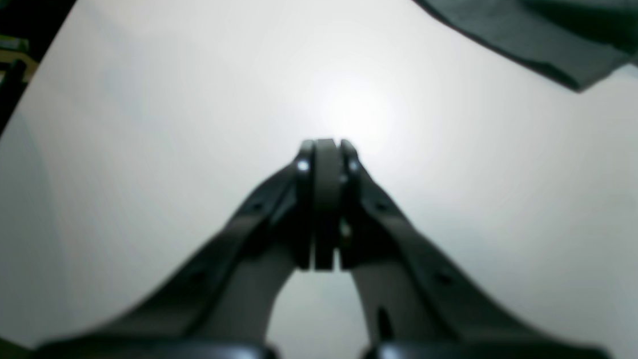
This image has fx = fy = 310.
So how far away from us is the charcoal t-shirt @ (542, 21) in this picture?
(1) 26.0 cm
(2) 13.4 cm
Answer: (1)
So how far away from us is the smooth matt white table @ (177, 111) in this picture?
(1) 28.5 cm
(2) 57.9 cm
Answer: (1)
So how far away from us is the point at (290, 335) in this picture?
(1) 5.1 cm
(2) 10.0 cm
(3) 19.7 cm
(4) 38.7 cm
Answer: (3)
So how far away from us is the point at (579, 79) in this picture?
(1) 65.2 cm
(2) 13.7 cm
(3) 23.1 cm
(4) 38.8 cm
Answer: (3)
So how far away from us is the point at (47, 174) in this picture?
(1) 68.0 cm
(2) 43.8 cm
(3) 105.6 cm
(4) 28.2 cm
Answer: (4)
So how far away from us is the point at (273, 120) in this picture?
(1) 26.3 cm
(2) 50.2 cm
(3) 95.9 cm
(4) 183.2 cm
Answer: (1)
